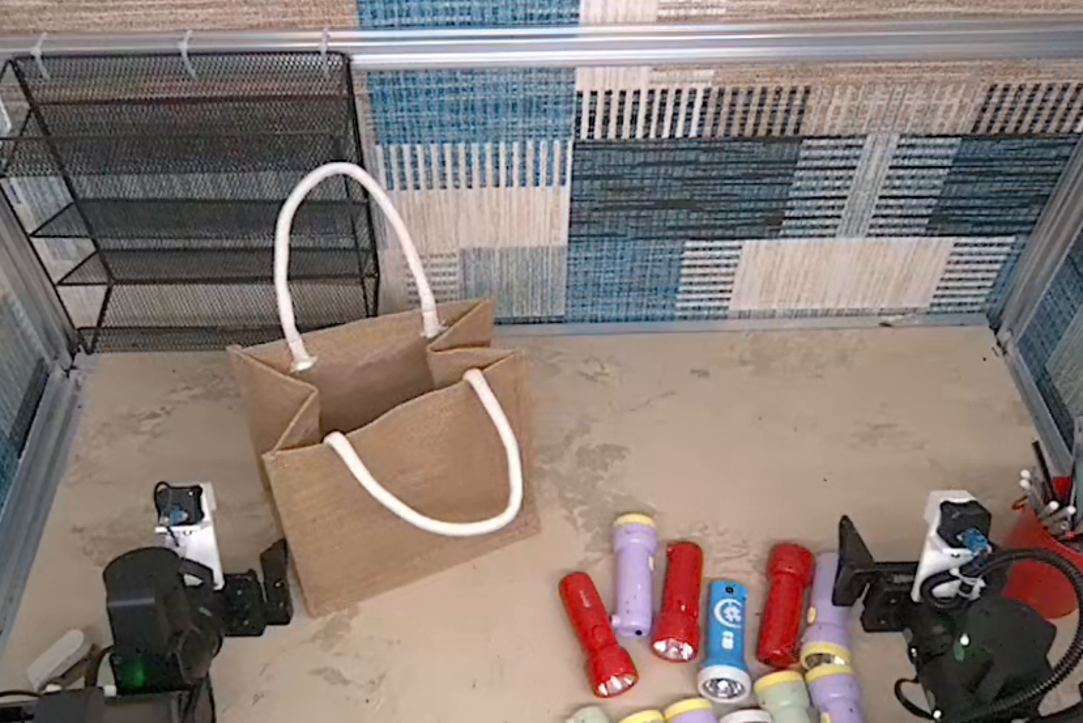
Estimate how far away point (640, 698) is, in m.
0.929
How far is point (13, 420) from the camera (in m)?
1.169
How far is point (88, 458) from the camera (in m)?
1.124
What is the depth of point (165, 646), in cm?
73.5
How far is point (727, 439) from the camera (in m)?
1.119
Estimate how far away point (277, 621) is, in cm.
89.3
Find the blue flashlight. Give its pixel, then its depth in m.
(725, 680), 0.912 m
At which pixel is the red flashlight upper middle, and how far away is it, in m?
(676, 638), 0.943 m
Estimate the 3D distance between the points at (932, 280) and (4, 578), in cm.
113.1
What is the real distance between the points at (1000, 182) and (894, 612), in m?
0.566
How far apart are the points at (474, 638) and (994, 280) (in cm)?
79.3
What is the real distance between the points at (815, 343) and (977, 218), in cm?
22.8
